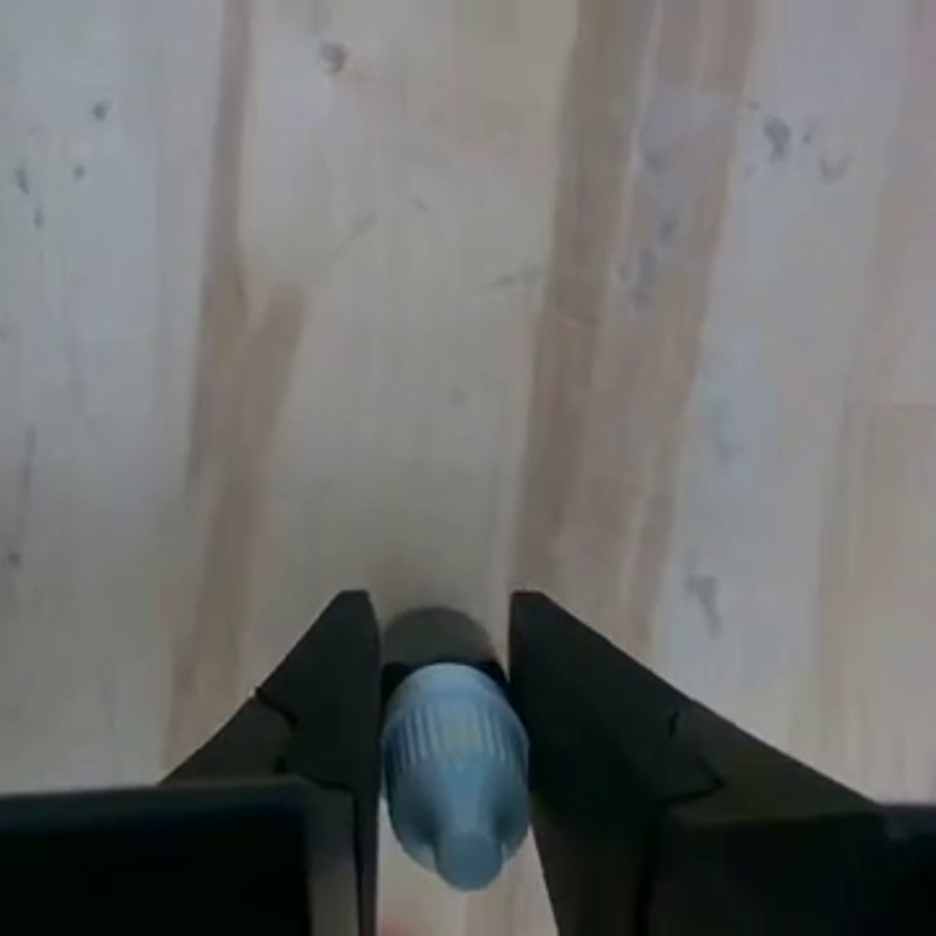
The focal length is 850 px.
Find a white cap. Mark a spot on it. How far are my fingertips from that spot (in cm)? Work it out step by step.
Where the fingertips would meet: at (446, 624), depth ~ 11.0 cm
White cap: at (456, 742), depth ~ 8.2 cm
Ahead = object depth - fingertip depth = 8.2 - 11.0 = -2.8 cm
Right of the fingertips ~ -0.2 cm
Down from the fingertips ~ 0.7 cm
Straight-line distance = sqrt(ahead**2 + right**2 + down**2) = sqrt((-2.8)**2 + (-0.2)**2 + 0.7**2) = 2.9 cm
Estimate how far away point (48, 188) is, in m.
0.113
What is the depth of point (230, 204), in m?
0.115
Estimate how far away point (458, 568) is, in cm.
12.3
